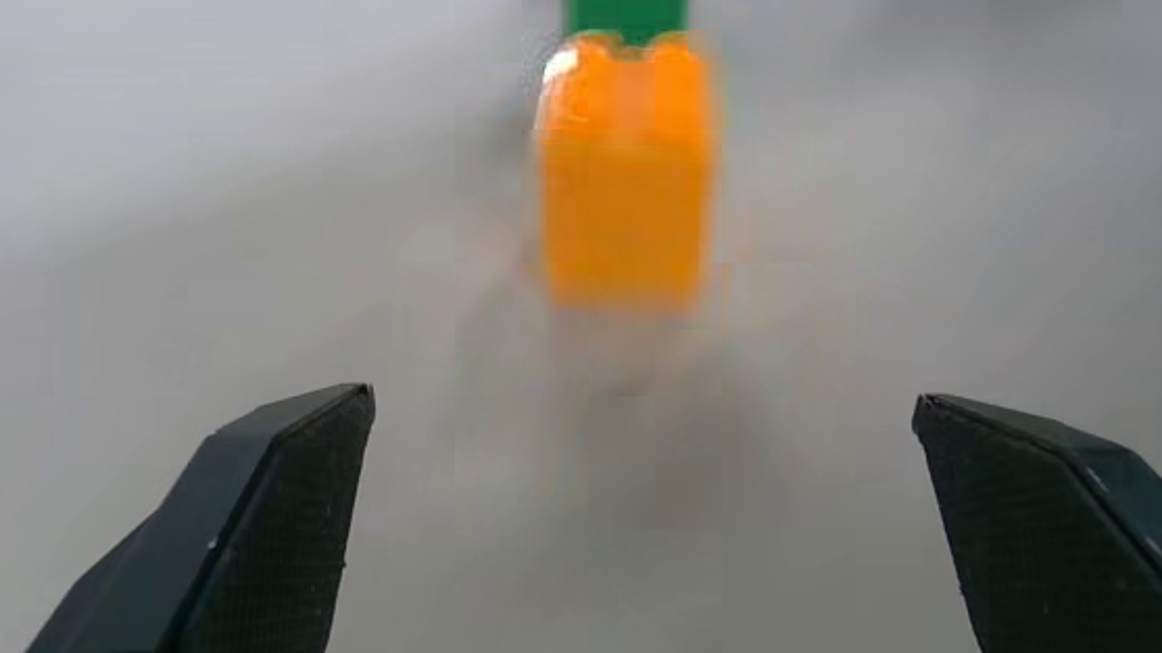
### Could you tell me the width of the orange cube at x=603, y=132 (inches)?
Somewhere near 1.4 inches.

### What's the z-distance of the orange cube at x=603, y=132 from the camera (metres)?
Maybe 0.159 metres.

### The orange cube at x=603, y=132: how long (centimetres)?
Around 5.4 centimetres long.

